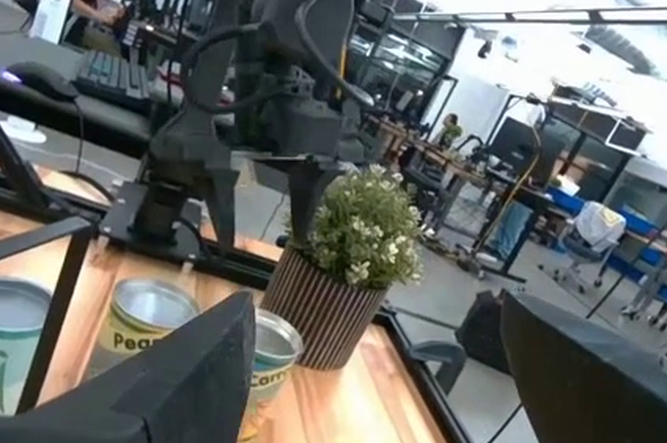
How far should the hand move laterally to line up with the can at (272, 343)?
(a) right: 6.4 centimetres
(b) left: 6.4 centimetres

b

How much farther forward along the approach axis is the can at (272, 343) than the fingertips?
(a) 12.7 centimetres
(b) 25.9 centimetres
(c) 18.1 centimetres
(d) 37.0 centimetres

b

What's the gripper-frame vertical offset between the gripper's line and the can at (272, 343)?
(a) up: 18.1 centimetres
(b) down: 18.1 centimetres

b

